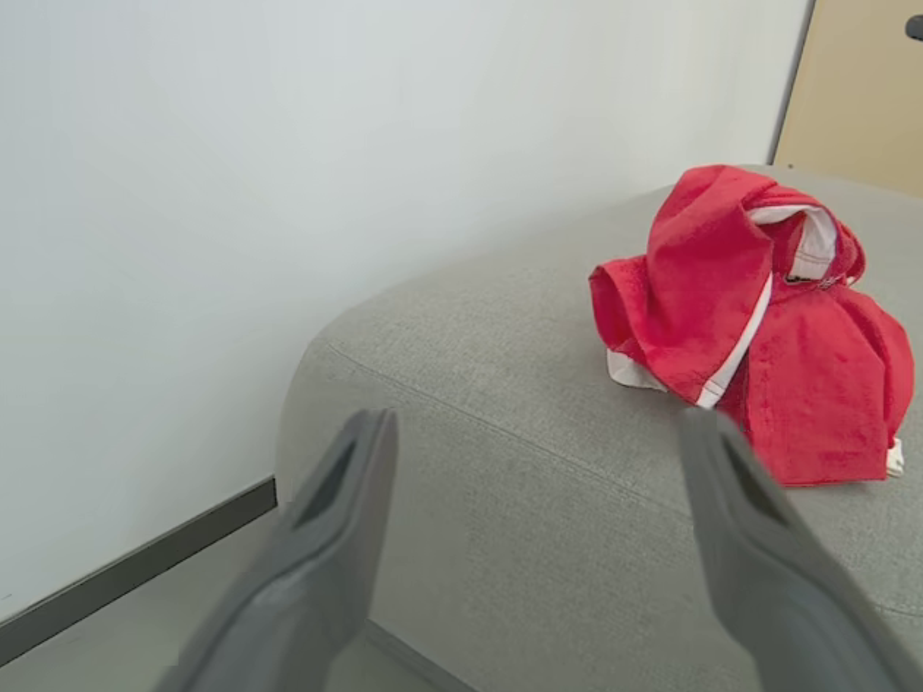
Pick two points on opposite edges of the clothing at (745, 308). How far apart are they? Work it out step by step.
Real size ≈ 19.0 cm
Opposite edges: (648, 247), (906, 408)
Apparent size = √((906 − 648)² + (408 − 247)²) = 304 px
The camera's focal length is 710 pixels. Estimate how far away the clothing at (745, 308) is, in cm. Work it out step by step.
Distance = focal length × real size ÷ apparent size = 710 × 19.0 ÷ 304 = 44.4 cm
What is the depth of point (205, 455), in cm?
78.3
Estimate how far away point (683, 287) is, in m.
0.465
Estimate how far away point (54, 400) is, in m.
0.621
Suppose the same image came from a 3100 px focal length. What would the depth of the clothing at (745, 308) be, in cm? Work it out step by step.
Distance = focal length × real size ÷ apparent size = 3100 × 19.0 ÷ 304 = 193.8 cm
